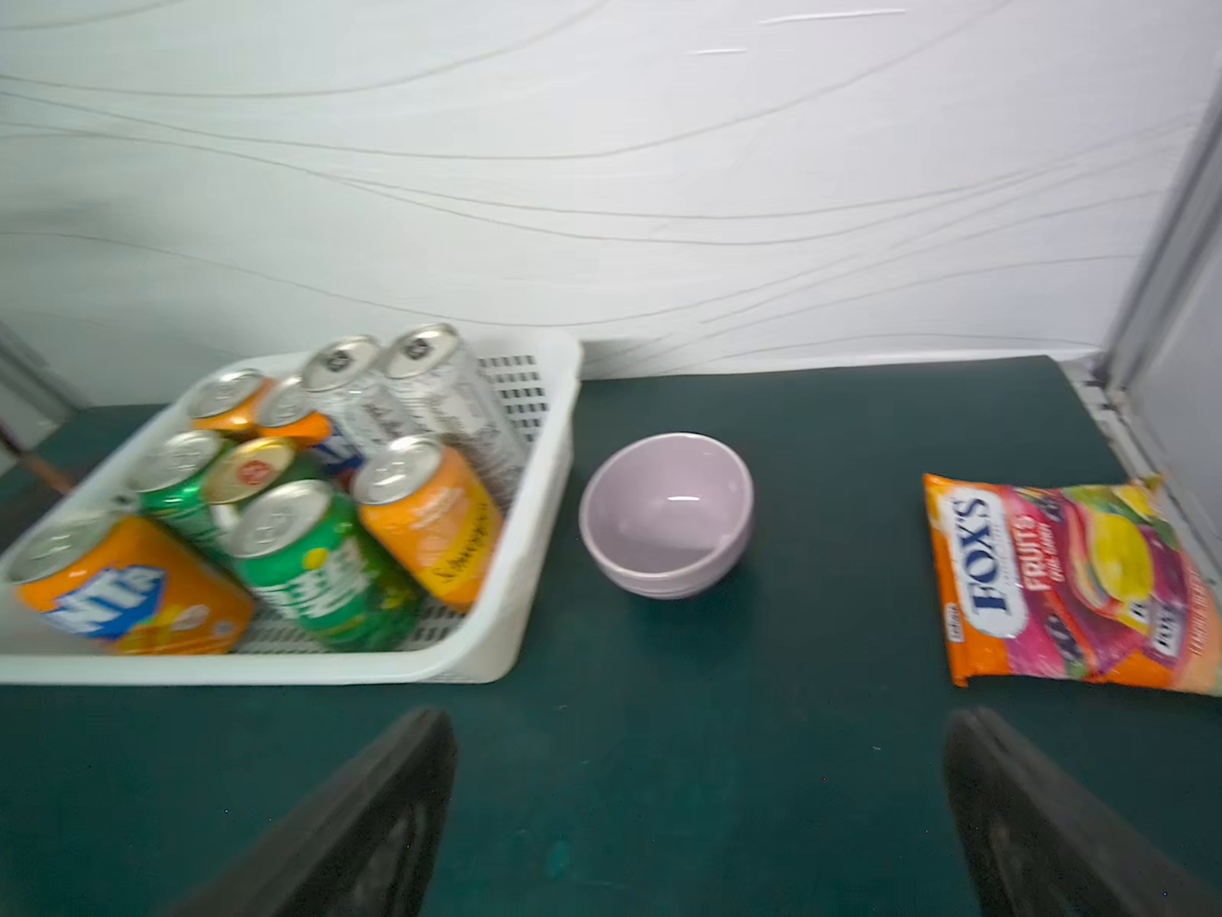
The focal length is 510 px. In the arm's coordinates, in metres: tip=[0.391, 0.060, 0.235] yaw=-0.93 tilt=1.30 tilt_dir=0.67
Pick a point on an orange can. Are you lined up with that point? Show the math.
Orange can: pixel (115, 584)
Going straight down, the gripper lands: below the picture
Offset right in the picture ≈ -0.369 m
Offset up in the picture ≈ 0.141 m
Picture right, in the arm's axes = (cos(yaw), sin(yaw)) = (cos(-0.93), sin(-0.93)) = (0.598, -0.802)
Picture up, in the arm's axes = (-sin(yaw), cos(yaw)) = (0.802, 0.598)
Move = offset right · picture right + offset up · picture up = -0.369 · (0.598, -0.802) + 0.141 · (0.802, 0.598) = (-0.108, 0.380) m
Goal = tip + move = (0.391, 0.060) + (-0.108, 0.380) = (0.283, 0.440) m
Distance to move = √((-0.108)² + 0.380²) = 0.395 m
Lined up (within 0.02 m)? 0.395 ≥ 0.02, so no
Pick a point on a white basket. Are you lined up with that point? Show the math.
White basket: pixel (543, 367)
Going straight down, the gripper lands: below the picture
Offset right in the picture ≈ -0.142 m
Offset up in the picture ≈ 0.333 m
Picture right, in the arm's axes = (cos(yaw), sin(yaw)) = (cos(-0.93), sin(-0.93)) = (0.598, -0.802)
Picture up, in the arm's axes = (-sin(yaw), cos(yaw)) = (0.802, 0.598)
Move = offset right · picture right + offset up · picture up = -0.142 · (0.598, -0.802) + 0.333 · (0.802, 0.598) = (0.182, 0.313) m
Goal = tip + move = (0.391, 0.060) + (0.182, 0.313) = (0.573, 0.373) m
Distance to move = √(0.182² + 0.313²) = 0.362 m
Lined up (within 0.02 m)? 0.362 ≥ 0.02, so no
